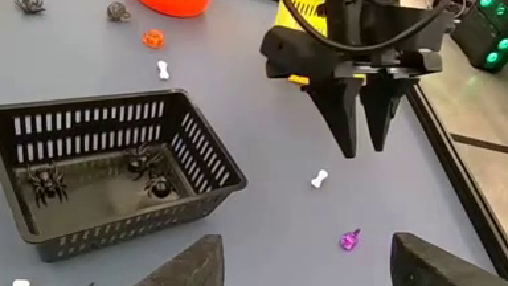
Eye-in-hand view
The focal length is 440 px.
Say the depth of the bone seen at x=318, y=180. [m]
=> Approx. 0.435 metres.
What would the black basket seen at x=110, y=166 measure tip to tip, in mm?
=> Approx. 153 millimetres.
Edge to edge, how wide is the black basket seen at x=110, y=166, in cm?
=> Approx. 10.8 centimetres.
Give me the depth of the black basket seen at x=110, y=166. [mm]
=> Approx. 354 millimetres.
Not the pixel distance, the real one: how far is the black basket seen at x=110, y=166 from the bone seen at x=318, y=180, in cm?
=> Approx. 19.7 centimetres.
